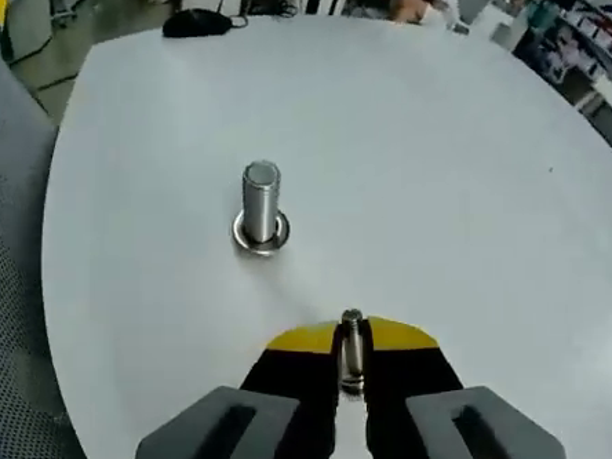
Q: How far would I have to move to get from the stud at 259,210 to the point at 141,181 in a straight line?
A: Looks like 124 mm.
Q: Estimate the true distance between the point at 483,47 and the point at 513,263.
A: I'd say 757 mm.
Q: The point at 513,263 — depth?
A: 218 mm.
Q: Compare the depth of the stud at 259,210 and the point at 141,181. Which is farther?
A: Looks like the point at 141,181.
Q: From the camera's viewpoint, is the point at 131,199 closer in than the point at 445,10?
A: Yes.
Q: Distance of the point at 350,121 from the lens?
A: It's 284 mm away.
Q: Along the viewing direction, how far away is the point at 105,280?
A: I'd estimate 162 mm.
Q: What's the range from the camera to the point at 483,47?
A: 612 mm, roughly.
